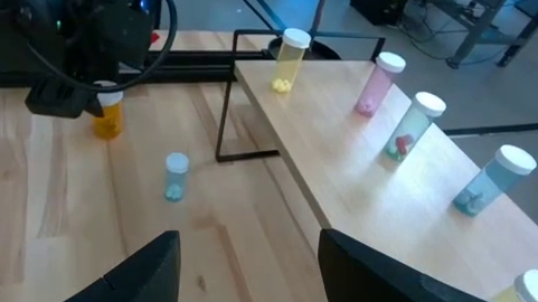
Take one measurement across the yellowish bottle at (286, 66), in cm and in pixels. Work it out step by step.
Real size ≈ 6.3 cm
Endpoints: (279, 91), (299, 30)
Size in pixels = √((299 − 279)² + (91 − 30)²) = 64 px
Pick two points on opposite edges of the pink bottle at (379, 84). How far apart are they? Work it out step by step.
Real size ≈ 6.6 cm
Endpoints: (364, 115), (395, 53)
Size in pixels = √((395 − 364)² + (115 − 53)²) = 69 px
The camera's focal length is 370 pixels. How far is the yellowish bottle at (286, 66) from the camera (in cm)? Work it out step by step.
Depth = focal length × real size / size in pixels = 370 × 6.3 / 64 = 36.4 cm
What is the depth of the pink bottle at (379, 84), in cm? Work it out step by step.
Depth = focal length × real size / size in pixels = 370 × 6.6 / 69 = 35.4 cm
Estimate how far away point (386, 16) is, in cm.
329.3
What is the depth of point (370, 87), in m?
0.369
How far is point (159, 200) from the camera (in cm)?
44.9
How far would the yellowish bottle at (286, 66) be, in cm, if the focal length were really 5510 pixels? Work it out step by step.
Depth = focal length × real size / size in pixels = 5510 × 6.3 / 64 = 542.4 cm
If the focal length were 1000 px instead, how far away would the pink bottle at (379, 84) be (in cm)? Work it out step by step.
Depth = focal length × real size / size in pixels = 1000 × 6.6 / 69 = 95.7 cm
